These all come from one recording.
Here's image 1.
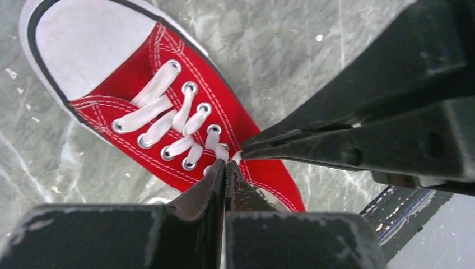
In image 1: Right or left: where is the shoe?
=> left
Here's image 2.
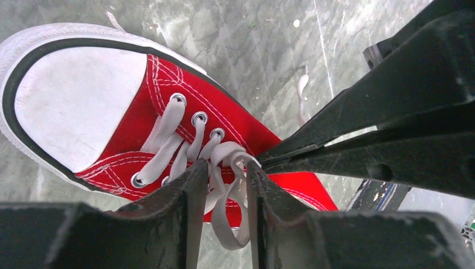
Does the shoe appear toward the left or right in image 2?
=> left
